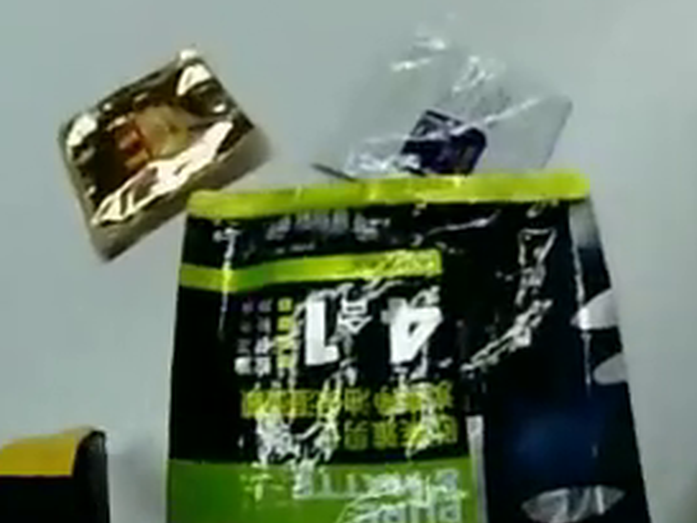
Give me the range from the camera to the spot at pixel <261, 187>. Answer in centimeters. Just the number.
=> 16.1
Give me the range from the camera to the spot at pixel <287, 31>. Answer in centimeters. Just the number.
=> 19.0
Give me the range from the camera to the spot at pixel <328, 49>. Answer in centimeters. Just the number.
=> 18.4
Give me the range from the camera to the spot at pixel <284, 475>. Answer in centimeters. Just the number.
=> 12.2
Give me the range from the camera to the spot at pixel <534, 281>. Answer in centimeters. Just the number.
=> 13.7
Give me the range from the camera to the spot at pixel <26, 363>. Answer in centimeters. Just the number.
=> 14.3
